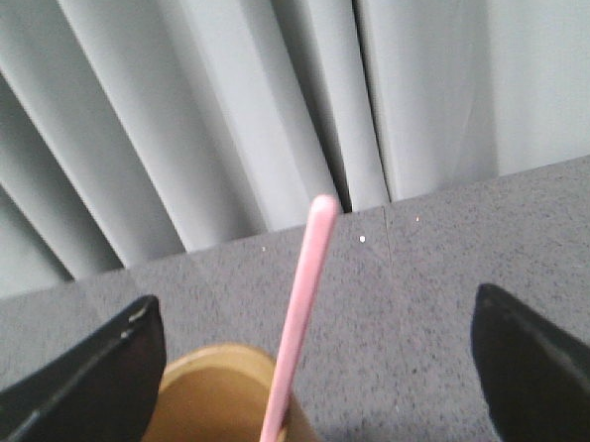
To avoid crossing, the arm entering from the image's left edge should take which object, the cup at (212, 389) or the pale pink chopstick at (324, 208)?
The cup.
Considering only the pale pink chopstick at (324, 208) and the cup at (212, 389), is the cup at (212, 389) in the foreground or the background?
The background.
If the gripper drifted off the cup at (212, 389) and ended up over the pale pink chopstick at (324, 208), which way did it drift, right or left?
Right.
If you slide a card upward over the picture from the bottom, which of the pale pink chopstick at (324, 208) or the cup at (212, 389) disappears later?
The pale pink chopstick.
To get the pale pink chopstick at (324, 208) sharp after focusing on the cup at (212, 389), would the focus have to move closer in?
Yes.
